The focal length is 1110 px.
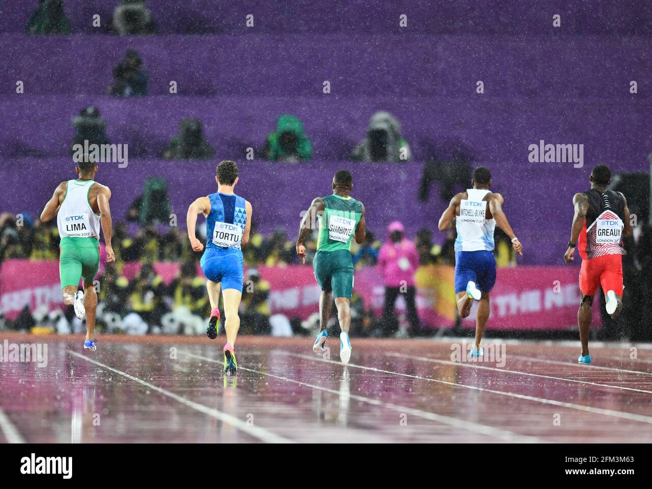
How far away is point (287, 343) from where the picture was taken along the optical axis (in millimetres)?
19782

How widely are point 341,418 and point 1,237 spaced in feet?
51.6

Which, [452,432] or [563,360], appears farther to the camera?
[563,360]

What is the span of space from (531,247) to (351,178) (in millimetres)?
11481

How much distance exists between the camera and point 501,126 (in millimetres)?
25823

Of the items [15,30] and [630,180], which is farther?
[15,30]

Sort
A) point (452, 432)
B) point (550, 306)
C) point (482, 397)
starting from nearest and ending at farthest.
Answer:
point (452, 432) → point (482, 397) → point (550, 306)

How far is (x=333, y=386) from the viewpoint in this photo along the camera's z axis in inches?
411

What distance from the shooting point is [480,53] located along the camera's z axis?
88.5 ft

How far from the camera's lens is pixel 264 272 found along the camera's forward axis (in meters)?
21.6

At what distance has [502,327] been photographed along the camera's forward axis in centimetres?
2129

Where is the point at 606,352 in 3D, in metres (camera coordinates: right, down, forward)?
(4.57, 1.76, 18.18)

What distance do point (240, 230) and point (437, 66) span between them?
53.9 ft

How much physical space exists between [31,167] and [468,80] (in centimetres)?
1050

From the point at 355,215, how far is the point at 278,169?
1177 centimetres

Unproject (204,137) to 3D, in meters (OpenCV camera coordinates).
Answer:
(-2.80, -2.47, 25.74)

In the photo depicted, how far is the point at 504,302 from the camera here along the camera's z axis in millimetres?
21449

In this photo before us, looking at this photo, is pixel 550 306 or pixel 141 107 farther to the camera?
pixel 141 107

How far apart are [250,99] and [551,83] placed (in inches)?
287

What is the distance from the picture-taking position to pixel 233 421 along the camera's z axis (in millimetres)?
7512

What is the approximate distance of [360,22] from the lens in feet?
92.7

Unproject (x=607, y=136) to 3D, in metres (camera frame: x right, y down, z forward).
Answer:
(6.50, -2.49, 25.76)

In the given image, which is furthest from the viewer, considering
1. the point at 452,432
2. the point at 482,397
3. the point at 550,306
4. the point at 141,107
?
the point at 141,107
